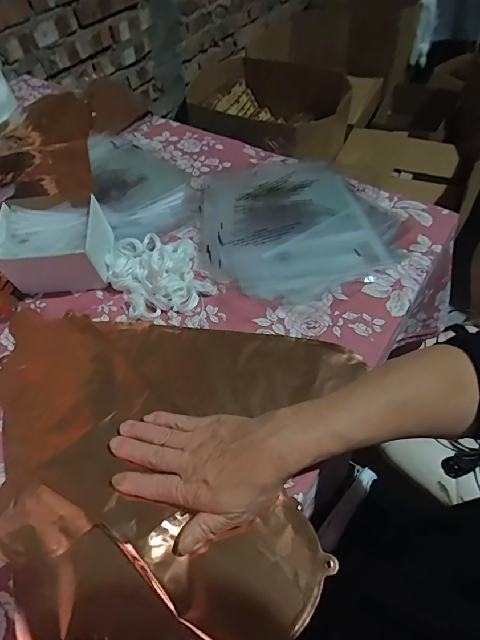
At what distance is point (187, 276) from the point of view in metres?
0.498

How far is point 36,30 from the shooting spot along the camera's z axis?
3.167 feet

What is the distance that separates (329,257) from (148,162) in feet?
1.154

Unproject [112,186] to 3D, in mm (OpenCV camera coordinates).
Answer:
(-205, -213, 633)

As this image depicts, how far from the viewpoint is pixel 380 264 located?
19.61 inches

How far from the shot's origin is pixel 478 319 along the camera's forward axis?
2.634 feet

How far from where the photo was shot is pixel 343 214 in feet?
1.812

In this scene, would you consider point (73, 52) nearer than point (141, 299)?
No

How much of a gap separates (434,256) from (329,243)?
136mm

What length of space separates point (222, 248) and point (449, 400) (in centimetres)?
32.8

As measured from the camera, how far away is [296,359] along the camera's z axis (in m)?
0.437

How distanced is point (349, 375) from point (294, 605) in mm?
211

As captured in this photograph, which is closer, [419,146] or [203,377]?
[203,377]

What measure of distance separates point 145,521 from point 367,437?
0.208 metres

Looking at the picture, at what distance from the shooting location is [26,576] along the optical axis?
1.083 ft

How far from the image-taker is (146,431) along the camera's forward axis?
38.7 cm

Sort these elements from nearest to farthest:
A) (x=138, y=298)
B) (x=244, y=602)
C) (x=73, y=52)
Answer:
(x=244, y=602) < (x=138, y=298) < (x=73, y=52)

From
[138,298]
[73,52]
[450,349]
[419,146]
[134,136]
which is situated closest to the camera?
[450,349]

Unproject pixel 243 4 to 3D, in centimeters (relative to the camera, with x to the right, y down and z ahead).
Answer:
(1.4, -119.0, 148.9)

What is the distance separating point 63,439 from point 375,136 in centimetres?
137.4

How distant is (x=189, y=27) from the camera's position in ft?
4.399

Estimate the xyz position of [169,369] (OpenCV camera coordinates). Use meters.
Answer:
(-0.076, 0.054, 0.428)
